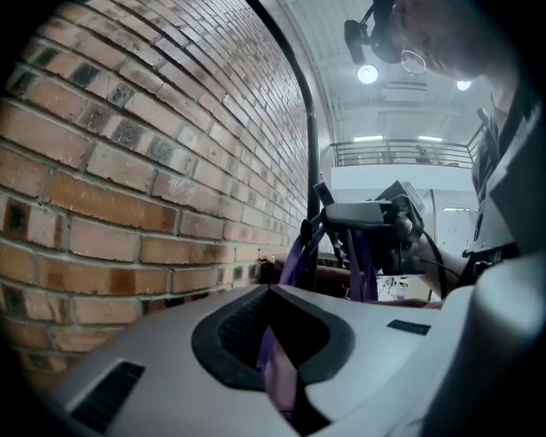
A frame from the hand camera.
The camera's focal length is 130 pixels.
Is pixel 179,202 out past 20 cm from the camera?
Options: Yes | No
Yes

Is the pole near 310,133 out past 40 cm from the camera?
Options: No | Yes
No

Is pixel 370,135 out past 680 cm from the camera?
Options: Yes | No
No

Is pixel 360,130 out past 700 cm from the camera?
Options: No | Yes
No

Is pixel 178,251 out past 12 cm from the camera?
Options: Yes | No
Yes

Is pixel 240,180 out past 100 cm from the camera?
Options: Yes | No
No

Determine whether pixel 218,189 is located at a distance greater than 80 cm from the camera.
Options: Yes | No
No

